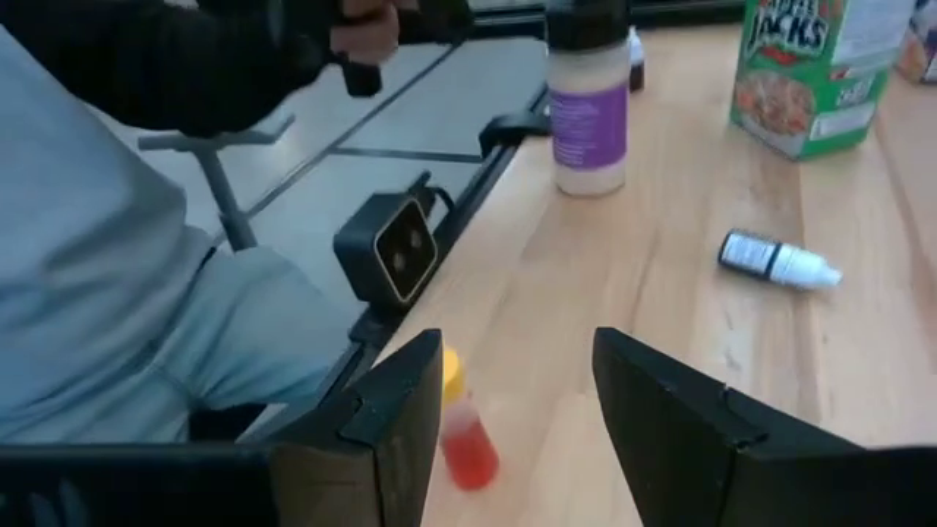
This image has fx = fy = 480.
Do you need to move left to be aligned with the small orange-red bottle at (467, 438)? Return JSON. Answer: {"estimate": true}
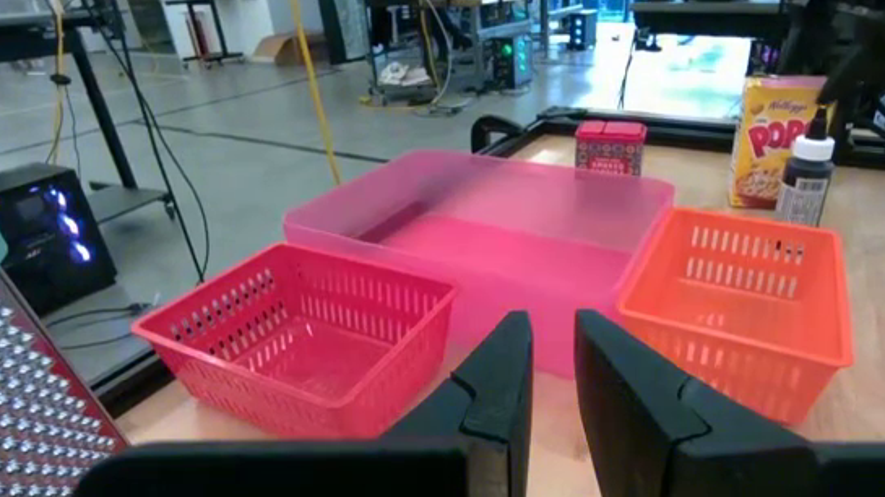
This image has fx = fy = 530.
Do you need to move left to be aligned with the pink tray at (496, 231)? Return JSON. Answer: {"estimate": true}
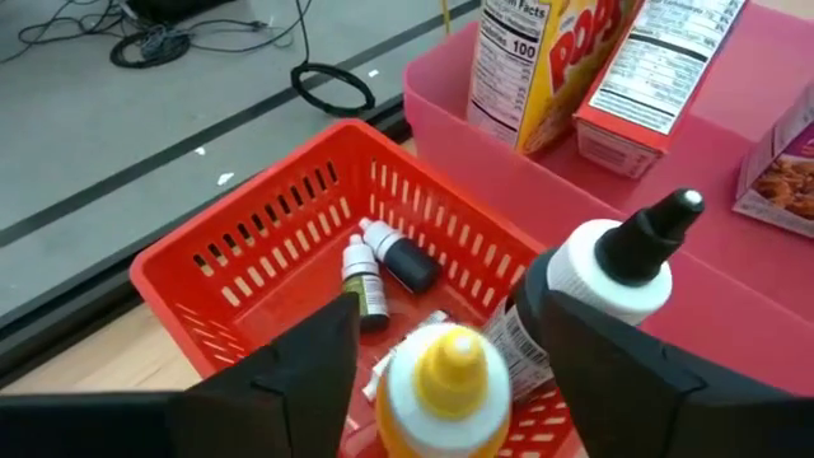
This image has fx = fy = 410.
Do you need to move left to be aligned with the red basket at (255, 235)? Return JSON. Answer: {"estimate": true}
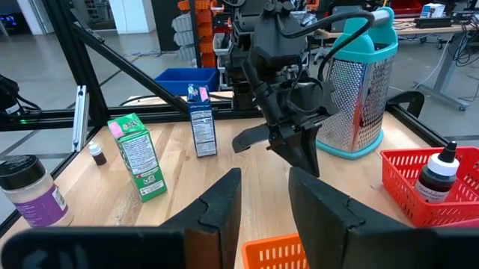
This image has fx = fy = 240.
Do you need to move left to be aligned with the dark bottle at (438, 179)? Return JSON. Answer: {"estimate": false}
